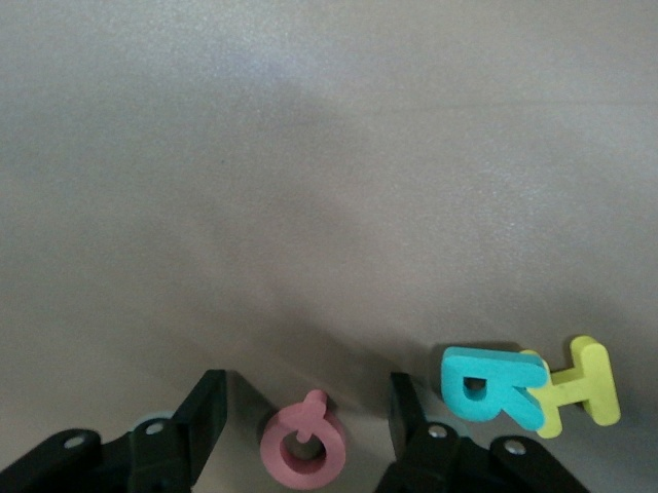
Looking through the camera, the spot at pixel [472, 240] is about 13.9 cm away.
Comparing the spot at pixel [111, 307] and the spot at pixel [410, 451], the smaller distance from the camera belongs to the spot at pixel [410, 451].
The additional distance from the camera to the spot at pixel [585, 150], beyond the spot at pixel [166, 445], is 2.8 cm.
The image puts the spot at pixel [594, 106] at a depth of 13.0 cm.
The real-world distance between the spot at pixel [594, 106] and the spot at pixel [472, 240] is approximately 5.8 cm.
